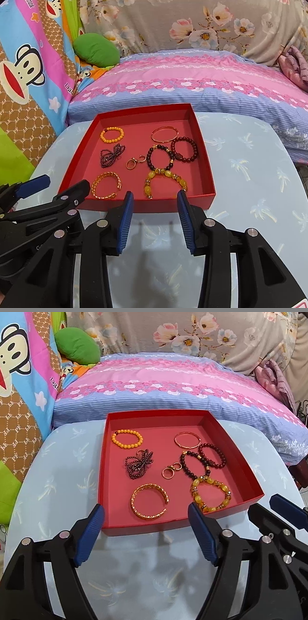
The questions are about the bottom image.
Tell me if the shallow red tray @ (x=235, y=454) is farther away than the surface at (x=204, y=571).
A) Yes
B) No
A

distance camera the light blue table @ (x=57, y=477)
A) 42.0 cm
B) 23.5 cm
B

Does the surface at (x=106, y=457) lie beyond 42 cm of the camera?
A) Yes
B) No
B

